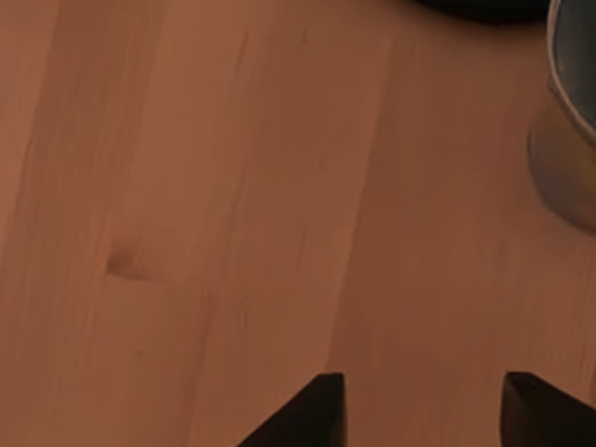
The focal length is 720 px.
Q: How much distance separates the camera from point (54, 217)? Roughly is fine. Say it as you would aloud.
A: Thirty centimetres
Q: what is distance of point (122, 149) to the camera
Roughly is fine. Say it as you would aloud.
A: Twenty-nine centimetres
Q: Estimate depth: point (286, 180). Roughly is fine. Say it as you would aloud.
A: Twenty-seven centimetres
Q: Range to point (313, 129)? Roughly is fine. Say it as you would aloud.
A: Twenty-eight centimetres
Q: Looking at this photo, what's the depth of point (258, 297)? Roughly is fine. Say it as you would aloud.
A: Twenty-seven centimetres
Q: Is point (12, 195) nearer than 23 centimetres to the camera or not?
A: No
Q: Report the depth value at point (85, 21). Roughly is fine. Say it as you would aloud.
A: Thirty-one centimetres
